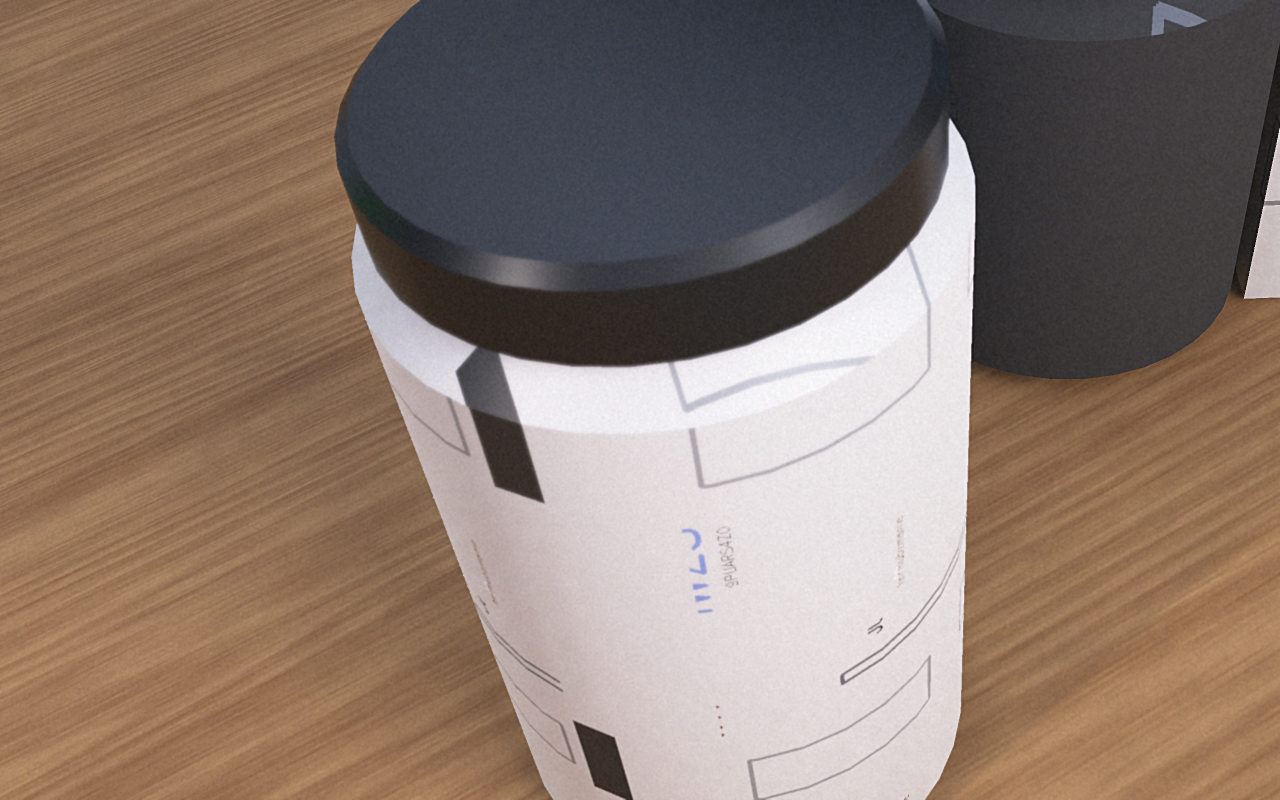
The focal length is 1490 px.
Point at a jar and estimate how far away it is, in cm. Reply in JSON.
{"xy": [685, 374], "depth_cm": 15.8}
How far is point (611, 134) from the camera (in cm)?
16.2
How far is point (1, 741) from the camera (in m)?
0.287
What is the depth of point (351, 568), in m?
0.304
